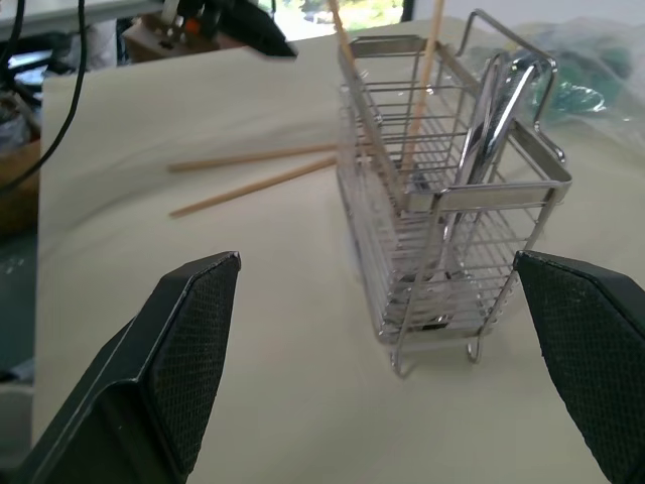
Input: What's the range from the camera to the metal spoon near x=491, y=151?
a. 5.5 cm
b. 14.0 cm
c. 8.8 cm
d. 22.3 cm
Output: d
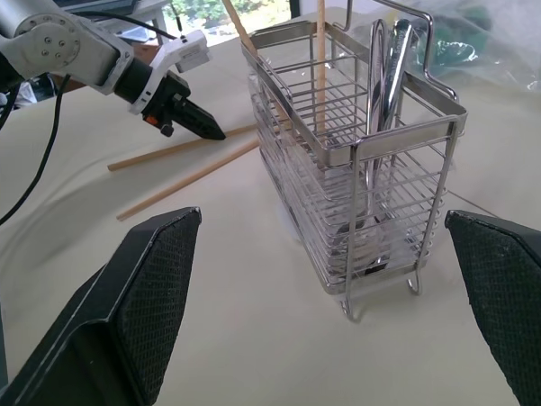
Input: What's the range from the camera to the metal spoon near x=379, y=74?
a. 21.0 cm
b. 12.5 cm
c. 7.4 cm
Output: a
